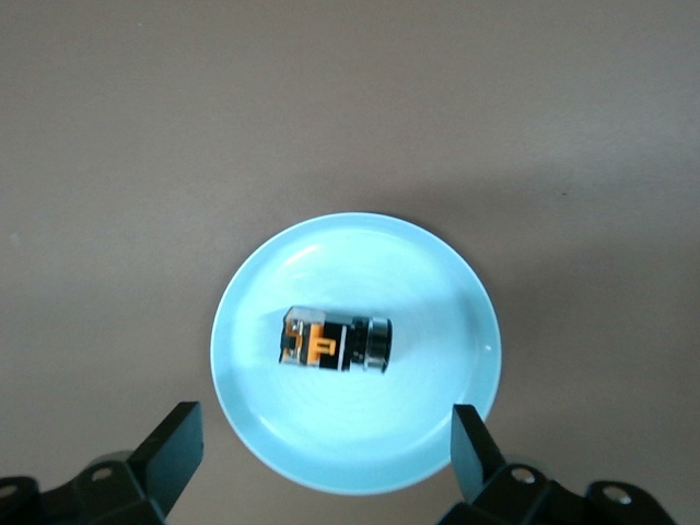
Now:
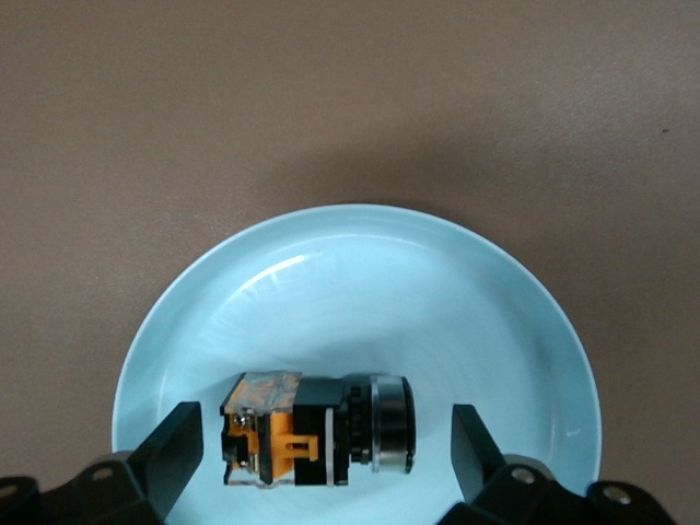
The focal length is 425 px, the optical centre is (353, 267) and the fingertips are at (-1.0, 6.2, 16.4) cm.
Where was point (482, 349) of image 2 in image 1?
[438, 311]
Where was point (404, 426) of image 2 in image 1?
[384, 345]
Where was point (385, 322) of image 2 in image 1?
[382, 286]
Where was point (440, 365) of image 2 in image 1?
[411, 317]
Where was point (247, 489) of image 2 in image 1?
[291, 367]
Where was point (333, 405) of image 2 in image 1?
[347, 324]
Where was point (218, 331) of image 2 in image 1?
[280, 280]
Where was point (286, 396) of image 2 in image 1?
[320, 317]
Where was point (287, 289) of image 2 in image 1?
[324, 259]
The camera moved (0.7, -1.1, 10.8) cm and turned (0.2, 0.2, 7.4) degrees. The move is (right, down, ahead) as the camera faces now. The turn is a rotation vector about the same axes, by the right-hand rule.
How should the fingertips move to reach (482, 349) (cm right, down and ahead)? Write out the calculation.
Match in image 1: (438, 311)
Lens distortion: small
Without the rotation = (438, 311) rotated by (-0.2, -0.2, -7.4) degrees = (442, 301)
Disparity in y = 301 - 349 = -48 px
Pixels from centre = 301 - 267 = 34 px
Depth = (focal length * move down - pixels from centre * move ahead) / disparity = (425 * (-1.1) - 34 * 10.8) / (-48) = (-467.5 - 367.2) / (-48) = -834.7 / (-48) = 17.4 cm
Right of the camera = (x - centre x) * depth / focal length = (482 - 353) * 17.4 / 425 = 5.3 cm
Down from the camera = (y - centre y) * depth / focal length = (349 - 267) * 17.4 / 425 = 3.4 cm
From the fingertips = (right, down, depth) - fingertips = (5.3, 3.4, 17.4) - (-1.0, 6.2, 16.4) = (6.3, -2.8, 1.0) cm
Would closing now pinch that exact spot? no
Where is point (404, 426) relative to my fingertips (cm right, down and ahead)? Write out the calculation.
Match in image 1: (384, 345)
Lens distortion: small
Without the rotation = (384, 345) rotated by (-0.2, -0.2, -7.4) degrees = (392, 342)
Disparity in y = 342 - 426 = -84 px
Pixels from centre = 342 - 267 = 75 px
Depth = (focal length * move down - pixels from centre * move ahead) / disparity = (425 * (-1.1) - 75 * 10.8) / (-84) = (-467.5 - 810) / (-84) = -1277.5 / (-84) = 15.2 cm
Right of the camera = (x - centre x) * depth / focal length = (404 - 353) * 15.2 / 425 = 1.8 cm
Down from the camera = (y - centre y) * depth / focal length = (426 - 267) * 15.2 / 425 = 5.7 cm
From the fingertips = (right, down, depth) - fingertips = (1.8, 5.7, 15.2) - (-1.0, 6.2, 16.4) = (2.8, -0.5, -1.2) cm
Would closing now pinch that exact spot? maybe
